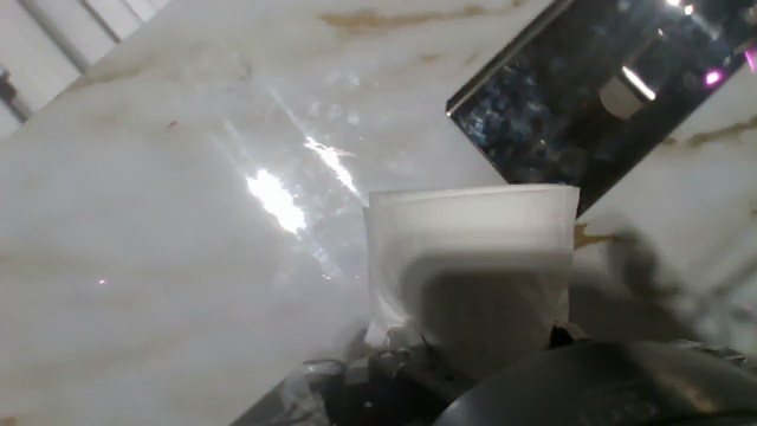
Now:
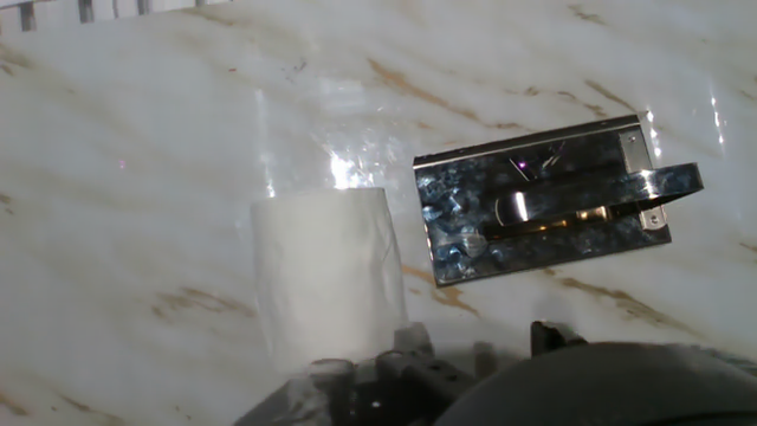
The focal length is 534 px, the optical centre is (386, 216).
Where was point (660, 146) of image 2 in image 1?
out of view
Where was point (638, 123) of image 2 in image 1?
out of view
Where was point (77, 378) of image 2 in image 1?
out of view
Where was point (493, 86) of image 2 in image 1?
out of view
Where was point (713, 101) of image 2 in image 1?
out of view
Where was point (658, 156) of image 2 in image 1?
out of view
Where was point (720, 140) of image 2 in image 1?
out of view
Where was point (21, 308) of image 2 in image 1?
out of view
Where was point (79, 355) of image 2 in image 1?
out of view
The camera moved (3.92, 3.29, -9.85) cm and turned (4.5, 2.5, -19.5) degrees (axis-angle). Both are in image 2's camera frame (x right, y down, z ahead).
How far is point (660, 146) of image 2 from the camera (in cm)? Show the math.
Match in image 1: out of view, so can't triangulate
Estimated depth ≈ 42.2 cm
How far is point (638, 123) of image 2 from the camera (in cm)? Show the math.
Match in image 1: out of view, so can't triangulate
Estimated depth ≈ 42.1 cm
